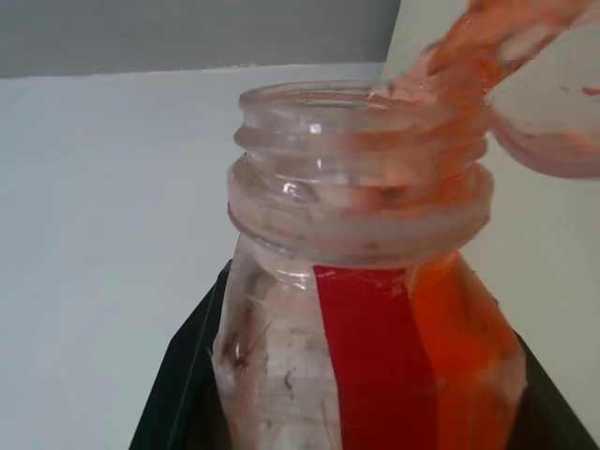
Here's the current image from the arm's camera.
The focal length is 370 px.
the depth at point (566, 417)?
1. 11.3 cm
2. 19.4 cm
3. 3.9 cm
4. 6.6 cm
4
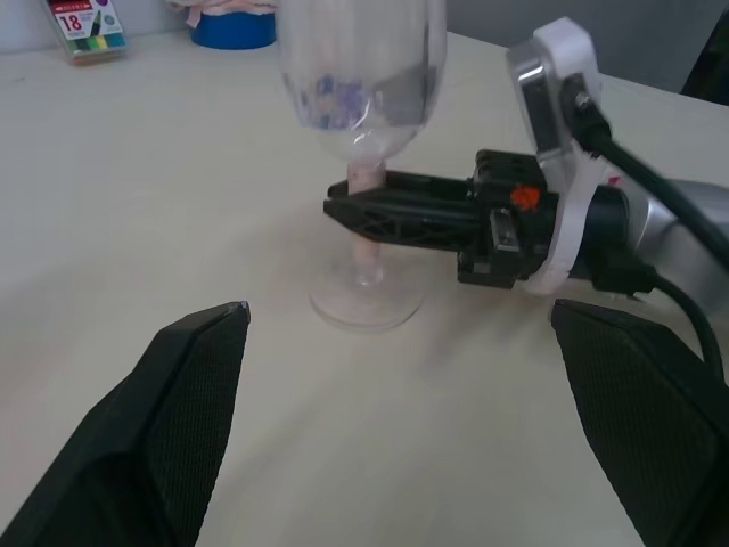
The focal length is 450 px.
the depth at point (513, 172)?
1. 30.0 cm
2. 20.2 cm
2
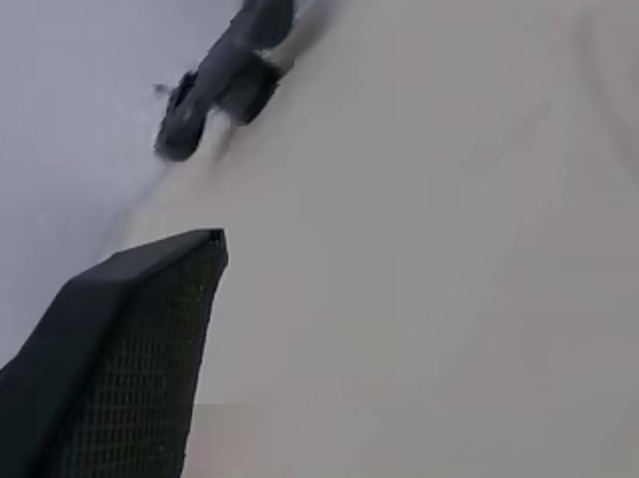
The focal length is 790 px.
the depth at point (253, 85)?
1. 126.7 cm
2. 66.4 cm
2
